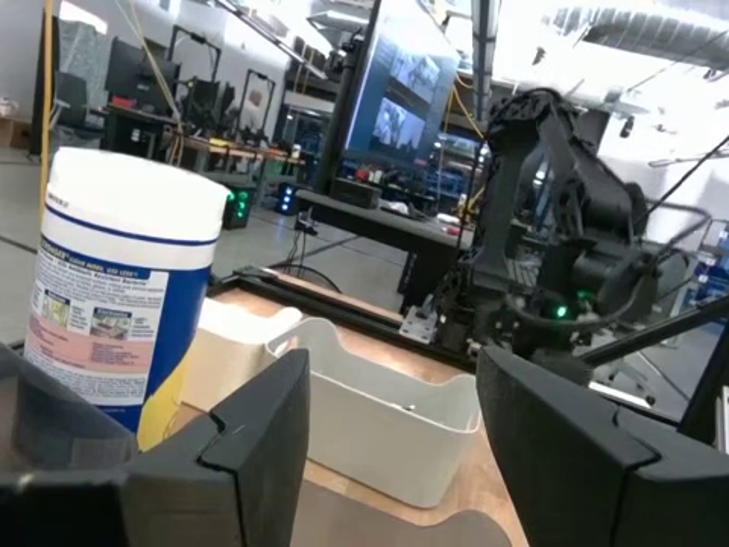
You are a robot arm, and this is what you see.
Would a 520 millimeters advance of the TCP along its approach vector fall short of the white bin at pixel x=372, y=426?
no
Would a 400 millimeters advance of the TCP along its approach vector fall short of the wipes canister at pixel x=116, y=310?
no
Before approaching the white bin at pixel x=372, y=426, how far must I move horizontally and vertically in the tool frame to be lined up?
right by 11 millimeters; down by 190 millimeters
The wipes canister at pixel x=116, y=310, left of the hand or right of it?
left
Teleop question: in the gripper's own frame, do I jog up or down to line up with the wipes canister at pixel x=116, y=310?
down
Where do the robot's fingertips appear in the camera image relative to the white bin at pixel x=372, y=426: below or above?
above
